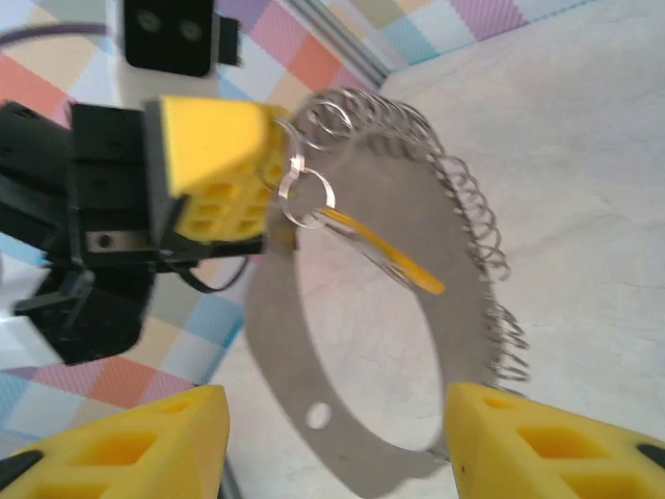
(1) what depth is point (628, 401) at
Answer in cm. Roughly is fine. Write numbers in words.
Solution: twenty-five centimetres
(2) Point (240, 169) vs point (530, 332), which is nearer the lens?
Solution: point (240, 169)
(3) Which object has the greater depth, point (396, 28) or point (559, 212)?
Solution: point (396, 28)
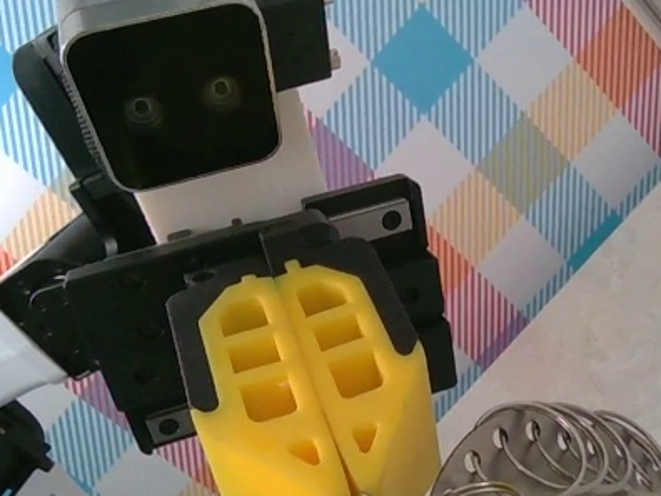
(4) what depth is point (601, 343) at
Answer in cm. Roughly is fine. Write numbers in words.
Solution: sixty-three centimetres
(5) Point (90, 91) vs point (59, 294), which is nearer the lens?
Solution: point (90, 91)
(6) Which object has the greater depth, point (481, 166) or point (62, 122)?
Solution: point (481, 166)
